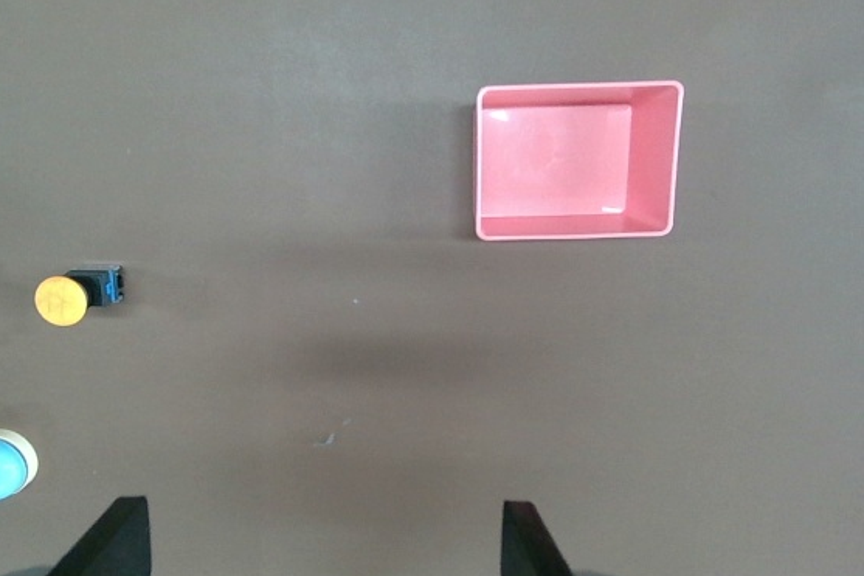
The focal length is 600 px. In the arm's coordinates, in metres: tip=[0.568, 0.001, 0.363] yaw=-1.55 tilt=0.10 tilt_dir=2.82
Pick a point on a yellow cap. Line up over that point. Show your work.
Yellow cap: at (62, 298)
Where the gripper would land: (368, 279)
Error right in the picture ≈ -0.231 m
Error up in the picture ≈ 0.002 m
Picture right, in the arm's axes = (cos(yaw), sin(yaw)) = (cos(-1.55), sin(-1.55)) = (0.021, -1.000)
Picture up, in the arm's axes = (-sin(yaw), cos(yaw)) = (1.000, 0.021)
Move = error right × picture right + error up × picture up = -0.231 × (0.021, -1.000) + 0.002 × (1.000, 0.021) = (-0.003, 0.231) m
Goal = tip + move = (0.568, 0.001) + (-0.003, 0.231) = (0.565, 0.232) m
Length of the move = √((-0.003)² + 0.231²) = 0.231 m
Lined up before moving (within 0.02 m)? 0.231 ≥ 0.02, so no
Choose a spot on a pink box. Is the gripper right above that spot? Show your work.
Pink box: at (576, 159)
Where the gripper would land: (368, 279)
Error right in the picture ≈ 0.175 m
Error up in the picture ≈ 0.100 m
Picture right, in the arm's axes = (cos(yaw), sin(yaw)) = (cos(-1.55), sin(-1.55)) = (0.021, -1.000)
Picture up, in the arm's axes = (-sin(yaw), cos(yaw)) = (1.000, 0.021)
Move = error right × picture right + error up × picture up = 0.175 × (0.021, -1.000) + 0.100 × (1.000, 0.021) = (0.104, -0.173) m
Goal = tip + move = (0.568, 0.001) + (0.104, -0.173) = (0.672, -0.172) m
Length of the move = √(0.104² + (-0.173)²) = 0.202 m
Lined up (within 0.02 m)? 0.202 ≥ 0.02, so no
